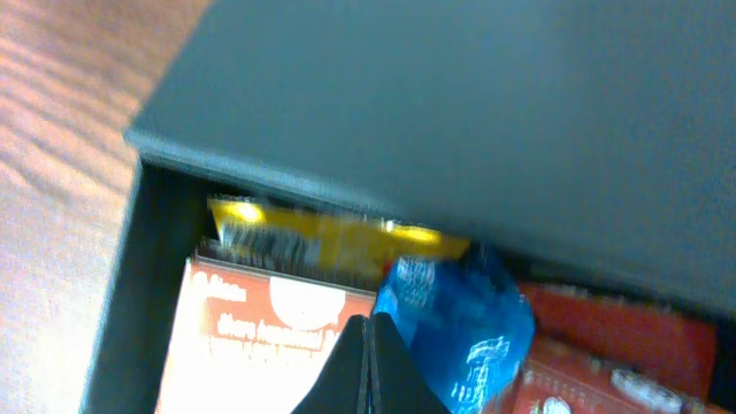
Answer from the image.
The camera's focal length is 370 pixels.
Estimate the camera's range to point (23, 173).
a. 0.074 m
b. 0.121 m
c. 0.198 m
c
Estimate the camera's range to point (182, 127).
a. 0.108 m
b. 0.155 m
a
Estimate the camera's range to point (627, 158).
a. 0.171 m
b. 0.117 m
b
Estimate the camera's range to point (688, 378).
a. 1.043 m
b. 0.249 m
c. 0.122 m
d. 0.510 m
c
